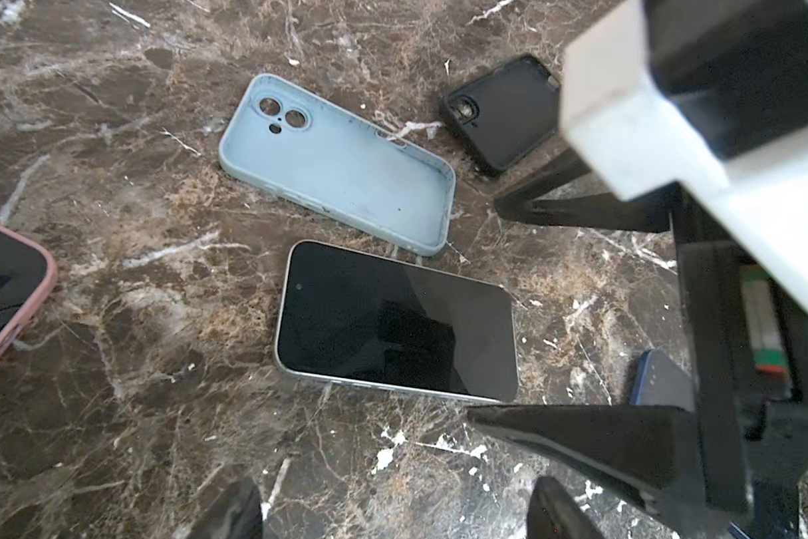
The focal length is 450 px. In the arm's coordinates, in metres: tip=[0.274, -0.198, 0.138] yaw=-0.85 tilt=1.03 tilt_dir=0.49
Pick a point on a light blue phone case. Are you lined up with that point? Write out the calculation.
Light blue phone case: at (334, 165)
Spot straight below the gripper: (282, 516)
Offset right in the image ≈ 0.011 m
Offset up in the image ≈ 0.187 m
Image right, in the arm's axes = (cos(yaw), sin(yaw)) = (cos(-0.85), sin(-0.85)) = (0.660, -0.751)
Image up, in the arm's axes = (-sin(yaw), cos(yaw)) = (0.751, 0.660)
Move = offset right × image right + offset up × image up = 0.011 × (0.660, -0.751) + 0.187 × (0.751, 0.660) = (0.148, 0.115) m
Goal = tip + move = (0.274, -0.198) + (0.148, 0.115) = (0.422, -0.083) m
Length of the move = √(0.148² + 0.115²) = 0.187 m
Lined up (within 0.02 m)? 0.187 ≥ 0.02, so no
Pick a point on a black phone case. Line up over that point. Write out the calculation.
Black phone case: at (503, 112)
Spot straight below the gripper: (282, 516)
Offset right in the image ≈ 0.151 m
Offset up in the image ≈ 0.278 m
Image right, in the arm's axes = (cos(yaw), sin(yaw)) = (cos(-0.85), sin(-0.85)) = (0.660, -0.751)
Image up, in the arm's axes = (-sin(yaw), cos(yaw)) = (0.751, 0.660)
Move = offset right × image right + offset up × image up = 0.151 × (0.660, -0.751) + 0.278 × (0.751, 0.660) = (0.308, 0.070) m
Goal = tip + move = (0.274, -0.198) + (0.308, 0.070) = (0.582, -0.128) m
Length of the move = √(0.308² + 0.070²) = 0.316 m
Lined up before moving (within 0.02 m)? 0.316 ≥ 0.02, so no
